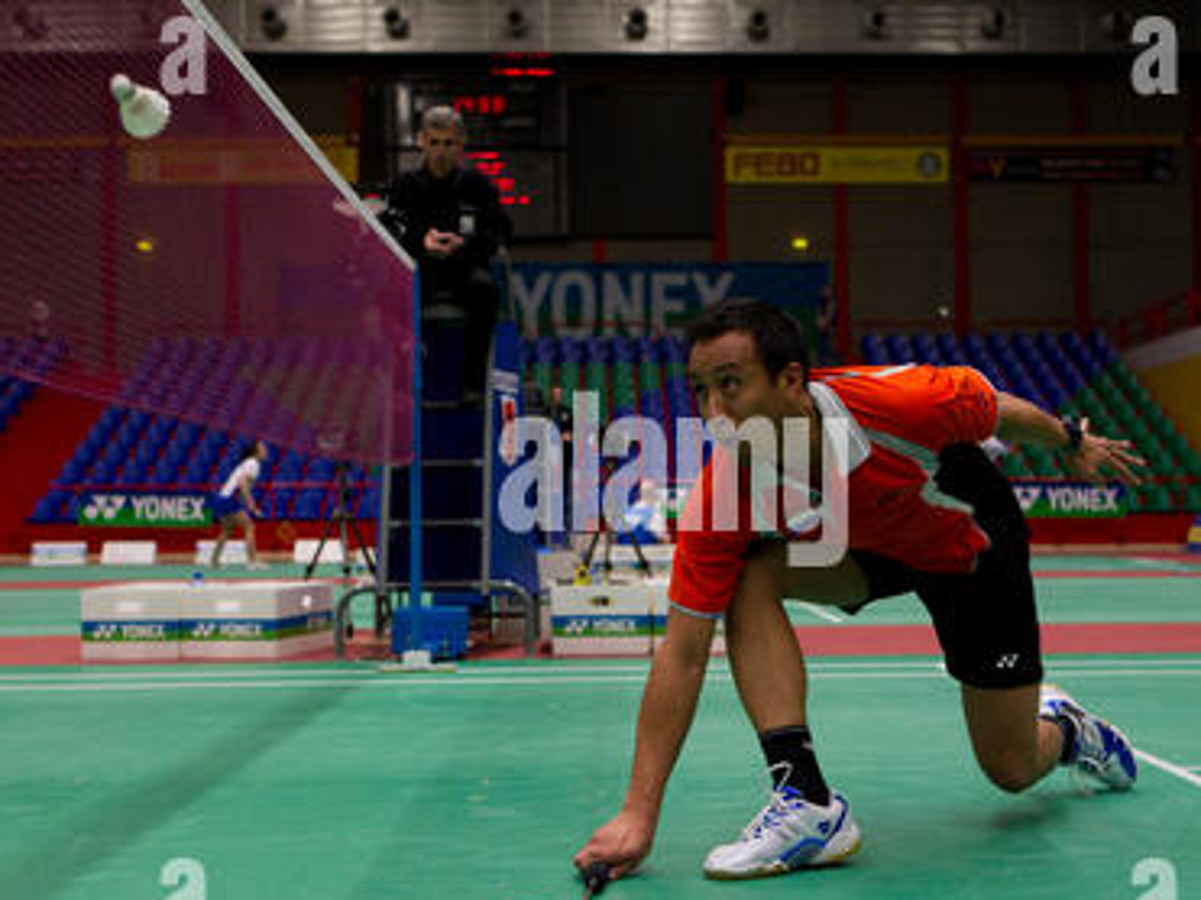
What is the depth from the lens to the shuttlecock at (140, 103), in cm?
358.8
